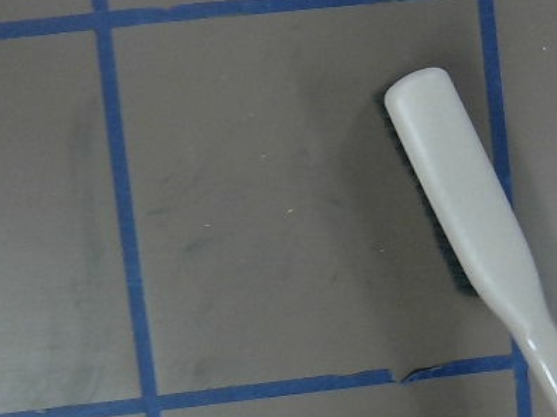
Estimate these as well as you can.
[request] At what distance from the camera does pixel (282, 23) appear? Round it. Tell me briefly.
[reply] Relative to the camera, pixel (282, 23) sits at a depth of 16 in.
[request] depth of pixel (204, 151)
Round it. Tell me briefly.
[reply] From where the picture was taken, pixel (204, 151) is about 16 in away.
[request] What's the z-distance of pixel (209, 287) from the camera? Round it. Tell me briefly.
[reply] The camera sees pixel (209, 287) at a depth of 16 in.
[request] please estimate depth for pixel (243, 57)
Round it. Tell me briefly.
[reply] Along the camera's viewing axis, pixel (243, 57) is 16 in out.
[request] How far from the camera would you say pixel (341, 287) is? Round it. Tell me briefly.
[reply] In this image, the depth of pixel (341, 287) is roughly 16 in.
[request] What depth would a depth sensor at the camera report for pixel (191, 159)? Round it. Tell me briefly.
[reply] The distance from the camera to pixel (191, 159) is 16 in.
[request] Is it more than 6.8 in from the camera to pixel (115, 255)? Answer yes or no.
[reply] yes
